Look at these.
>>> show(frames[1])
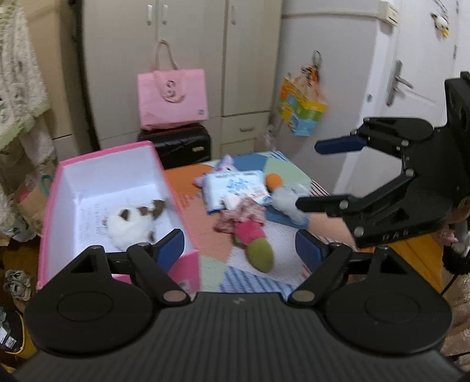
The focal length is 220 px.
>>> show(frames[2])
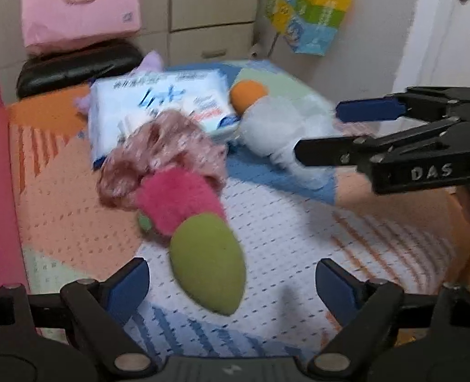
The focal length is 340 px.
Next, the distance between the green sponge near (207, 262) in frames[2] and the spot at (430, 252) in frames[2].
Estimated: 175 mm.
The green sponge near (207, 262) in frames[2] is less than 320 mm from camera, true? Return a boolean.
True
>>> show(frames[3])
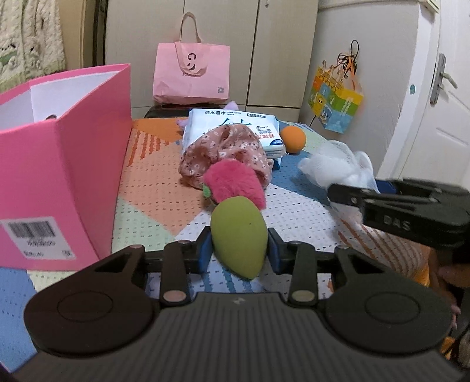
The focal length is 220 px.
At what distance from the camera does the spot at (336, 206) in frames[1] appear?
Its depth is about 153 mm.
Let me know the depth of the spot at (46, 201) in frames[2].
231 mm, roughly.
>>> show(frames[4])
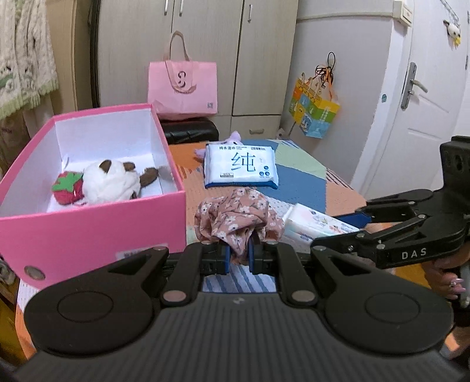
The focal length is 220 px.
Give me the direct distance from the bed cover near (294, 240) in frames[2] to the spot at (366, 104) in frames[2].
Approximately 118 mm.
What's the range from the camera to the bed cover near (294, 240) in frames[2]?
It's about 228 mm away.
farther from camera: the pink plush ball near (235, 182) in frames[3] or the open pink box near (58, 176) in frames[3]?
The pink plush ball is further away.
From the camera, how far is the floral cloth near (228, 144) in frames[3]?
The depth is 189 mm.
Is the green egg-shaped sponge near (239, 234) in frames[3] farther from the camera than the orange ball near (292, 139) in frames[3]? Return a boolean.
False
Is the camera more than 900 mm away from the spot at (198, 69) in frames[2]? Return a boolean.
False
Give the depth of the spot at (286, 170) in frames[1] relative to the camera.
Its depth is about 566 mm.
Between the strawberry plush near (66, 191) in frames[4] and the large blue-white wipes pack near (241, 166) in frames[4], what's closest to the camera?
The strawberry plush, I think.
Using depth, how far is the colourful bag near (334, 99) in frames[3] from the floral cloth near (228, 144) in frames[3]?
Straight line: 748 mm.
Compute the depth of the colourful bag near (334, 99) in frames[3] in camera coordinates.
Approximately 760 mm.
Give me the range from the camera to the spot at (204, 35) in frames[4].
About 876 mm.
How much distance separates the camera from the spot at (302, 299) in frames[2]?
I'd say 194 mm.
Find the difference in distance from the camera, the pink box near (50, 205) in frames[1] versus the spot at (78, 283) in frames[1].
Close to 191 mm.
